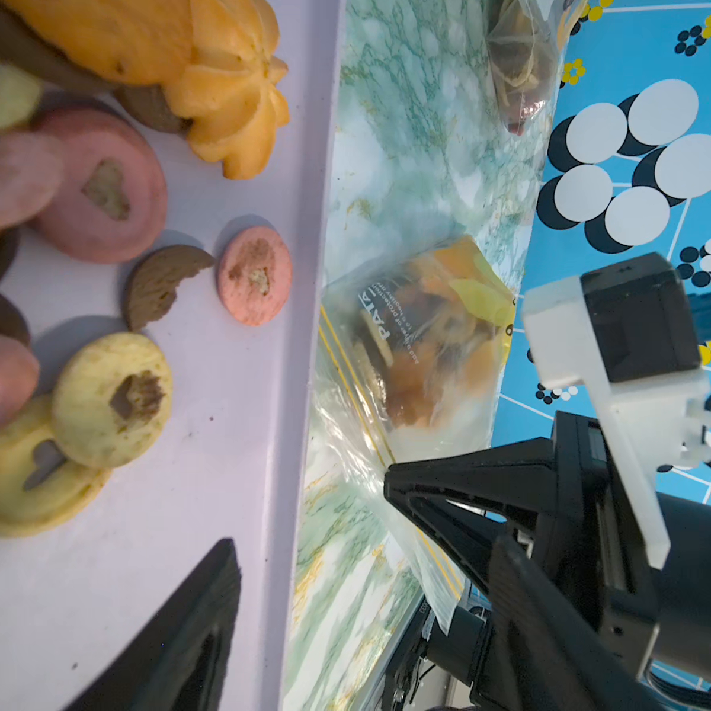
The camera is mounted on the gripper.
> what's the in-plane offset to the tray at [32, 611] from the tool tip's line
left 82 mm / down 16 mm
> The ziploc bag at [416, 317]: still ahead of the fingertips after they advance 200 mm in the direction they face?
no
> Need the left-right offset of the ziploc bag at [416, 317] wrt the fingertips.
right 33 mm
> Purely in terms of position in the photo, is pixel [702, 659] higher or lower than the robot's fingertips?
lower
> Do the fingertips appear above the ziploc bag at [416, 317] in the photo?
no
